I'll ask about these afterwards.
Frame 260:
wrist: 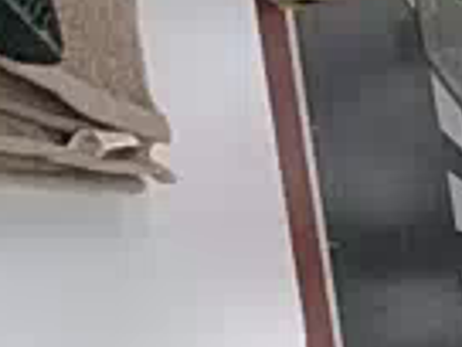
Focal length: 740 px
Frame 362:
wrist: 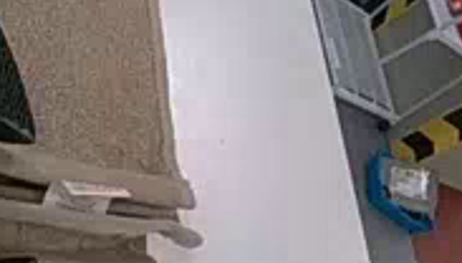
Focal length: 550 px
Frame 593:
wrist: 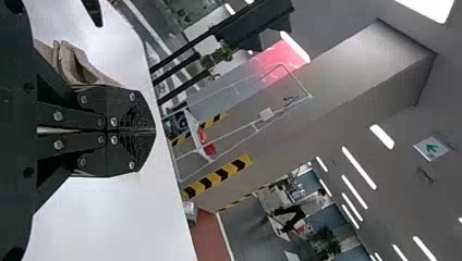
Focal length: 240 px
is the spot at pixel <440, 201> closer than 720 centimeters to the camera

yes

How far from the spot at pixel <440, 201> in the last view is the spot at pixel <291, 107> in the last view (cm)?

around 284.8 centimeters

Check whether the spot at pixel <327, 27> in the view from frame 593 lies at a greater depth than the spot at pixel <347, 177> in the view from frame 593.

no

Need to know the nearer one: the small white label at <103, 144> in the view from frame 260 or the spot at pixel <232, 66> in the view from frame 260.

the small white label at <103, 144> in the view from frame 260

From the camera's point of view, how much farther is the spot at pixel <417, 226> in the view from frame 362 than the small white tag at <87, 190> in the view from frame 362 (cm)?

around 178.2 centimeters

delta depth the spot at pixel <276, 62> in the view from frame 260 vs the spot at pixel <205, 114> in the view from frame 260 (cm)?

around 258.8 centimeters

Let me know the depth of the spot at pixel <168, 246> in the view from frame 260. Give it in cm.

around 42.1 centimeters

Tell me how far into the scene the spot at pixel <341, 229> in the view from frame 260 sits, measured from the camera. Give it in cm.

around 344.8 centimeters

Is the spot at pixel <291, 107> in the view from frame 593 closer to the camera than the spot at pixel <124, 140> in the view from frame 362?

no

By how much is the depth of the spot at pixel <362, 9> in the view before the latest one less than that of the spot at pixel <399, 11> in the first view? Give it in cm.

325.8 centimeters

